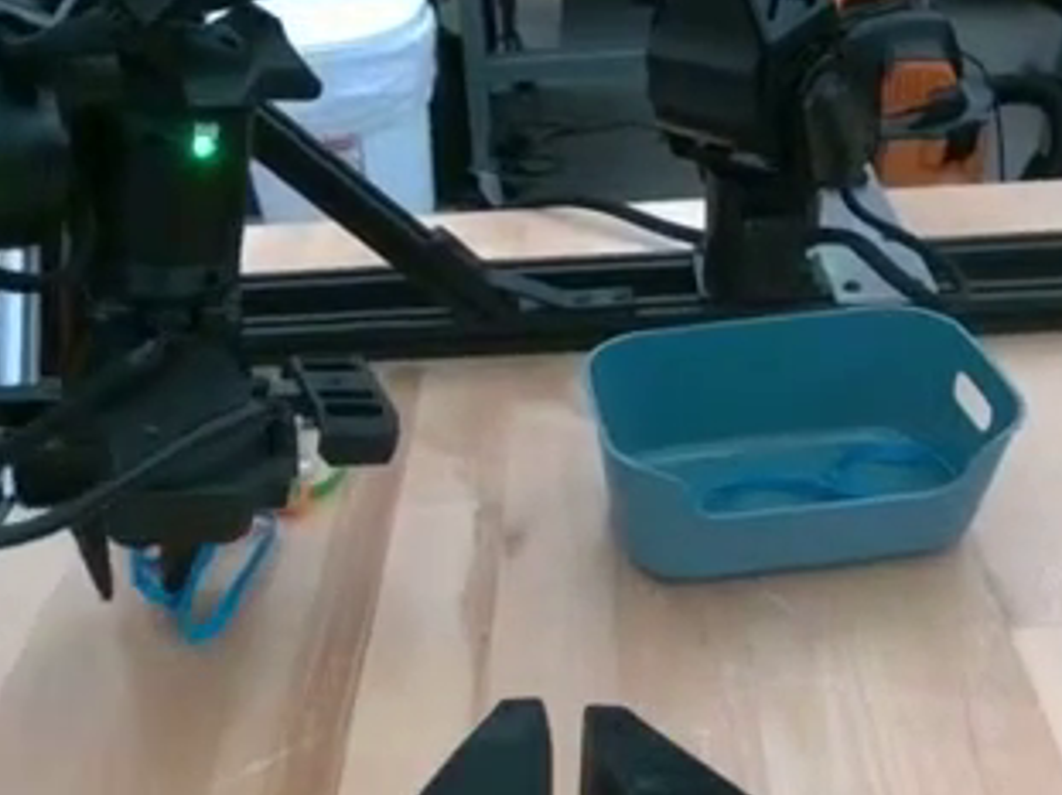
The physical width of the blue basket located at (800, 428) comes out to 6.1 in.
The blue basket located at (800, 428) sits 19.1 in from the camera.
